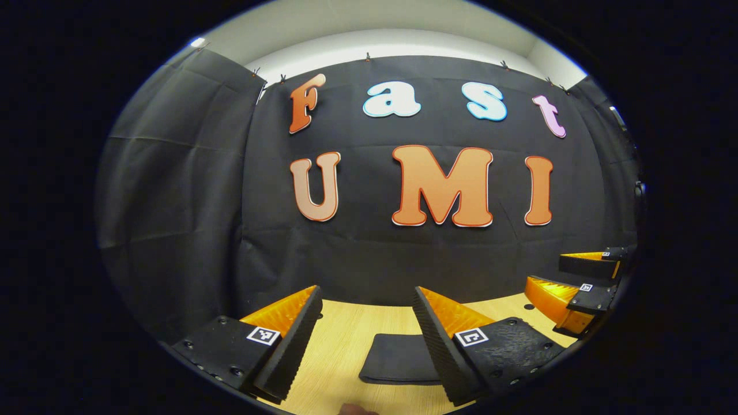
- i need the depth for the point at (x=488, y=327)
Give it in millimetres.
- 64 millimetres
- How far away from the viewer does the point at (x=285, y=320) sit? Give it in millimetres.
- 86 millimetres
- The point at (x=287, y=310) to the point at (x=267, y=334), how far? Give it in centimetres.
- 3.4 centimetres
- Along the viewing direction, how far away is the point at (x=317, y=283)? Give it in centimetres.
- 73.1 centimetres
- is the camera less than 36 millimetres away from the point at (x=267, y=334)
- No
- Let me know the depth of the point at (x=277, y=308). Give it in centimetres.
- 9.7 centimetres
